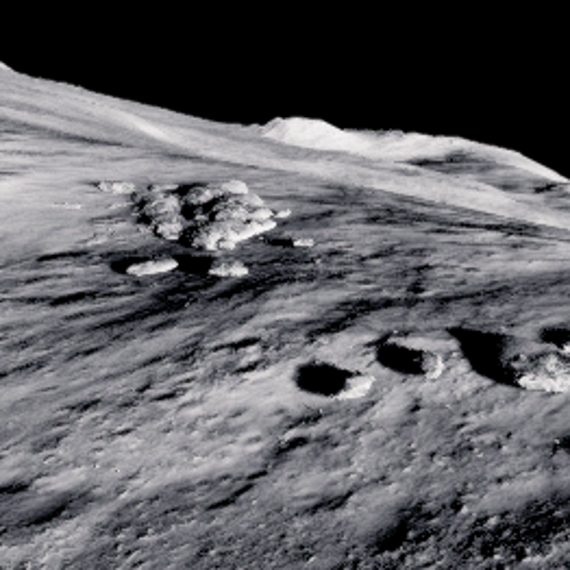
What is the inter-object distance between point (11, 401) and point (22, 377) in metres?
0.78

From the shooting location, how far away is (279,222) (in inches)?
765

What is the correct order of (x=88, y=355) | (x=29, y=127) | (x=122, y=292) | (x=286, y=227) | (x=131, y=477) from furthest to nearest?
(x=29, y=127) > (x=286, y=227) > (x=122, y=292) > (x=88, y=355) > (x=131, y=477)

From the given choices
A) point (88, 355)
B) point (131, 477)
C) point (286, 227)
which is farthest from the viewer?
point (286, 227)

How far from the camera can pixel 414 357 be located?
36.1ft

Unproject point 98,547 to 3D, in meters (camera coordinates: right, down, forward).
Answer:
(-2.14, 3.03, 7.72)

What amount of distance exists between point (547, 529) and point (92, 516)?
210 inches

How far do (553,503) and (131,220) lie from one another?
48.8 feet

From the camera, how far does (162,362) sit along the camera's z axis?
11566mm

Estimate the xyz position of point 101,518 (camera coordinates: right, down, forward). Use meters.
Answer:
(-2.24, 2.87, 8.24)

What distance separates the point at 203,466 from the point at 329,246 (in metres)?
8.41

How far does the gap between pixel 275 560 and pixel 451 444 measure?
2998 mm

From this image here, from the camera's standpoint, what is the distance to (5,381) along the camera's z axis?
1178 cm

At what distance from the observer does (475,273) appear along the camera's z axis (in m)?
15.4

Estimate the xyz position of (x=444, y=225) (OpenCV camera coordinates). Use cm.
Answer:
(469, -161, 2064)

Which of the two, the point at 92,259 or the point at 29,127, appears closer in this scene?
the point at 92,259

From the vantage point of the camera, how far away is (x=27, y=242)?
18.3 metres

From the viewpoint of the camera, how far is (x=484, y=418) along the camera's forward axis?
9328 millimetres

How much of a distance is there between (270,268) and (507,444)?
7.80 m

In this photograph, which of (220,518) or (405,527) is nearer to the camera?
(405,527)

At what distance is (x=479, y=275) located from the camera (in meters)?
15.3

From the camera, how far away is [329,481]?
8.41 metres

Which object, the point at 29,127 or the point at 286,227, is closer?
the point at 286,227
